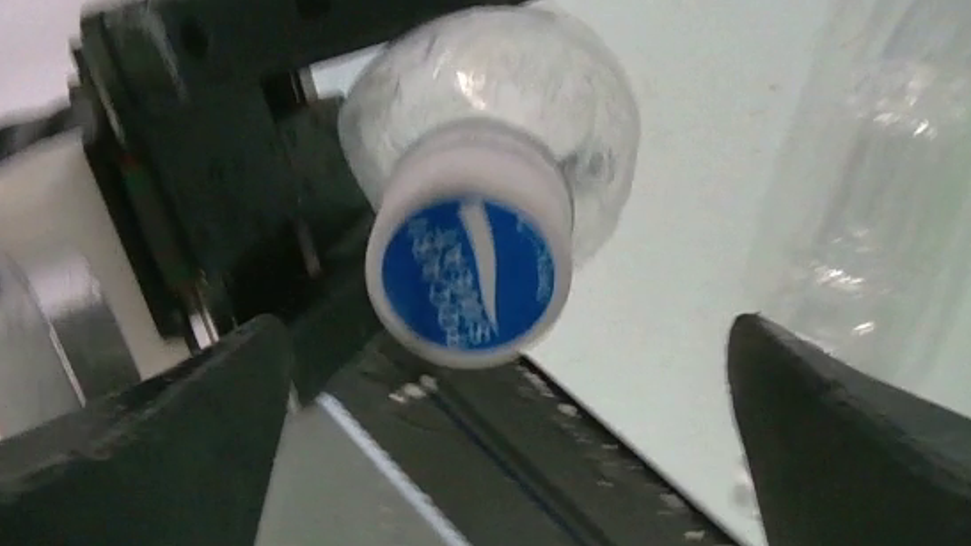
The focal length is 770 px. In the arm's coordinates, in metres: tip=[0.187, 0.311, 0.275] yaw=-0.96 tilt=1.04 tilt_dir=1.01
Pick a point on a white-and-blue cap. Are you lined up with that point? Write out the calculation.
White-and-blue cap: pixel (471, 277)
Where the gripper would land if it went straight down: (822, 285)
Offset right in the image: about 0.020 m (measured parallel to the ground, though from here the point appears left of the landing spot)
Offset up in the image: about 0.011 m
Image right, in the arm's axes = (cos(yaw), sin(yaw)) = (cos(-0.96), sin(-0.96)) = (0.574, -0.819)
Image up, in the arm's axes = (-sin(yaw), cos(yaw)) = (0.819, 0.574)
Move = offset right * image right + offset up * image up = 0.020 * (0.574, -0.819) + 0.011 * (0.819, 0.574) = (0.020, -0.010) m
Target = tip + move = (0.187, 0.311) + (0.020, -0.010) = (0.207, 0.301) m
Distance to move = sqrt(0.020^2 + (-0.010)^2) = 0.022 m
Lined up (within 0.02 m)? 0.022 >= 0.02, so no
